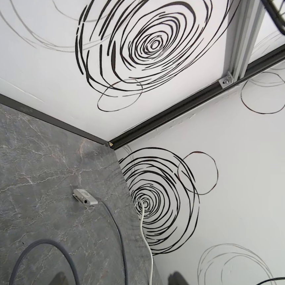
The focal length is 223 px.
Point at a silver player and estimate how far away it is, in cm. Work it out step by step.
Location: (86, 196)
Opposite edges: (74, 188), (94, 205)
Size in the image = √((94 − 74)² + (205 − 188)²) = 26 px
Physical size ≈ 4.4 cm
Depth = focal length × physical size ÷ size in the image = 223 × 4.4 ÷ 26 = 37.7 cm
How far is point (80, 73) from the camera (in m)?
0.411
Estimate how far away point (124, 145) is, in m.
0.776
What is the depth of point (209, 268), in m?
0.633
